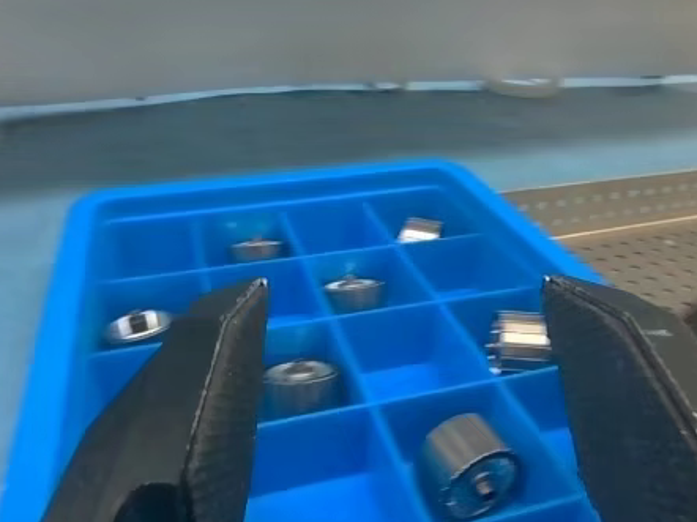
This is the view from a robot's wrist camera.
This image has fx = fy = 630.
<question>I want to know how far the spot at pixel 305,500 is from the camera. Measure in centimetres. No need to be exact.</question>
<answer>About 23 centimetres.</answer>
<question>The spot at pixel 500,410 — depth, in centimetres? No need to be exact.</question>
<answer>About 24 centimetres.</answer>
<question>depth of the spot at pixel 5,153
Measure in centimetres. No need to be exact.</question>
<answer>About 55 centimetres.</answer>
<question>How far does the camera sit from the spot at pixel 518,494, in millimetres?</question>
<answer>About 225 millimetres.</answer>
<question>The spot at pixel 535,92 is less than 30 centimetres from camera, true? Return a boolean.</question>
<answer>False</answer>
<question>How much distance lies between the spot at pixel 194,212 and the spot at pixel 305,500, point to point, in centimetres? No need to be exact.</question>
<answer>About 18 centimetres.</answer>
